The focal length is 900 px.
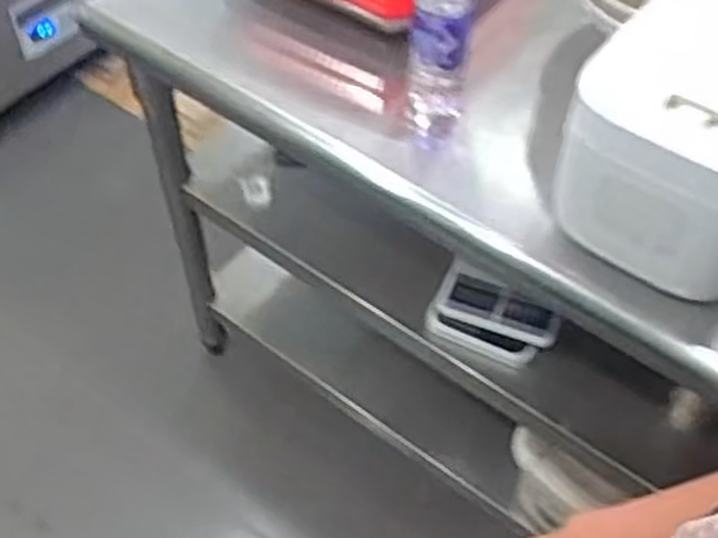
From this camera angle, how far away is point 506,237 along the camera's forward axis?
951mm

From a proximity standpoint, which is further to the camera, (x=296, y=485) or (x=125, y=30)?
(x=296, y=485)

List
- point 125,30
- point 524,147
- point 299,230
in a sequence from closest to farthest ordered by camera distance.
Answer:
point 524,147 < point 125,30 < point 299,230

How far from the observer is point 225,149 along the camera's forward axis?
54.07 inches

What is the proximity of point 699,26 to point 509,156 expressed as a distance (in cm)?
26.3

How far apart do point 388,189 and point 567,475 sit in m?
0.48

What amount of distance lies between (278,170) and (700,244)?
0.75 m

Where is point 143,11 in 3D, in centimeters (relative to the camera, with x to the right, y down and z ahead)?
(-27.0, -32.0, 114.5)

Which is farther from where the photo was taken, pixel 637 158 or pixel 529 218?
pixel 529 218

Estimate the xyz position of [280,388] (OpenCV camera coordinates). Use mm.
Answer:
(-153, 232, 1748)

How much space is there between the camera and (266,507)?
1678 millimetres

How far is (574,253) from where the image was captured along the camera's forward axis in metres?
0.89

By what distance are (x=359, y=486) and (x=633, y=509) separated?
3.790 feet

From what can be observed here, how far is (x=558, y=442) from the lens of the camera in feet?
3.83

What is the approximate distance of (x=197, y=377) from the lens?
172.9cm

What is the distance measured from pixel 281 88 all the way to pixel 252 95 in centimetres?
3.5

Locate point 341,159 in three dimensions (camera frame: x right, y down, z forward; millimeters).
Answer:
(-19, -118, 990)

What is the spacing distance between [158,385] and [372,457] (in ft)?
1.41

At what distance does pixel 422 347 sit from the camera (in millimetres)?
1241

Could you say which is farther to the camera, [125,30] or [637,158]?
[125,30]

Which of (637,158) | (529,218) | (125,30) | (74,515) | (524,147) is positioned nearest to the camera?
(637,158)

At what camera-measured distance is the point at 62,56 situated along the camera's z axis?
212.2cm

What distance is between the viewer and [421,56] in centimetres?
93.8
